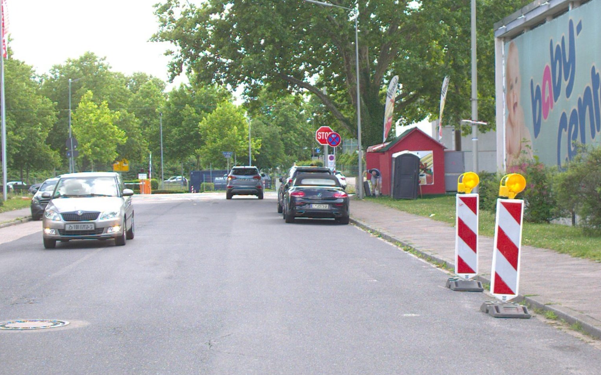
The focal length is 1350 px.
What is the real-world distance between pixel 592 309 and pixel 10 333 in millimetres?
6000

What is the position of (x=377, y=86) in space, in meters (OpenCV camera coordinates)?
(3.82, -4.94, 66.99)

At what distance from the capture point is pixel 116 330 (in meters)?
12.8

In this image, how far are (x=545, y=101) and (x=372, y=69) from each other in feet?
60.6

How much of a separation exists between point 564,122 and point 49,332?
36057 mm

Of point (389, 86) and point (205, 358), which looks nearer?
point (205, 358)

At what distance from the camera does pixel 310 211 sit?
37899mm

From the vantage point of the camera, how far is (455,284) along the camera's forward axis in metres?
17.8

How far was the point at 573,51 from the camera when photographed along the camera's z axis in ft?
147

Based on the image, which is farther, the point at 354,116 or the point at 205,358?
the point at 354,116

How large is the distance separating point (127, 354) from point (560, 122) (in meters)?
37.5

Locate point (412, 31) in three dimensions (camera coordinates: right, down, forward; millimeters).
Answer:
(5687, -7862, 68701)

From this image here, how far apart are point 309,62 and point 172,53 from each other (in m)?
8.58

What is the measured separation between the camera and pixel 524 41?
52.9 metres

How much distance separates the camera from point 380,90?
66881mm

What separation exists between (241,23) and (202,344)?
54.0 metres

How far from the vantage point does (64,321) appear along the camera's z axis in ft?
44.4

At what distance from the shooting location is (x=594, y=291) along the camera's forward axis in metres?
16.2

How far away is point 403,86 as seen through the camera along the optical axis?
62.9 metres

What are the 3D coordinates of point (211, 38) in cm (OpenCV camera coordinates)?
(-449, -747, 6808)

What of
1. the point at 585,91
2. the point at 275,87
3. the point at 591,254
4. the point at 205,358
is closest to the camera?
the point at 205,358

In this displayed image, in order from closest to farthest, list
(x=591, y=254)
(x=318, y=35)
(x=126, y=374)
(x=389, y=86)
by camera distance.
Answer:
(x=126, y=374) < (x=591, y=254) < (x=318, y=35) < (x=389, y=86)

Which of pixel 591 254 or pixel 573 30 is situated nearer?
pixel 591 254
